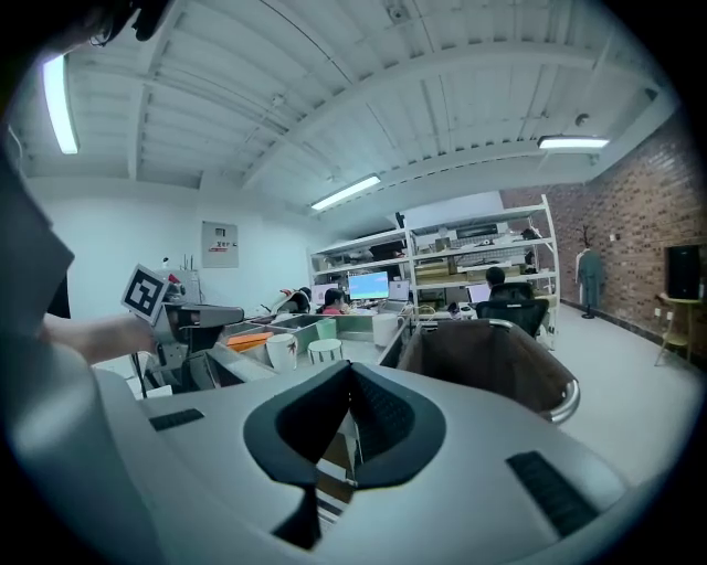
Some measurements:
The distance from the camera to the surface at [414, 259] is 7.3 ft.
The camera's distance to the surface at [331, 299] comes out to 5.5 ft.
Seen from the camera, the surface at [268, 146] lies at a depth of 5.1 ft.
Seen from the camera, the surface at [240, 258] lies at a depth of 6.6 ft.
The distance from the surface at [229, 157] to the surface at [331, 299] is 7.1 ft.
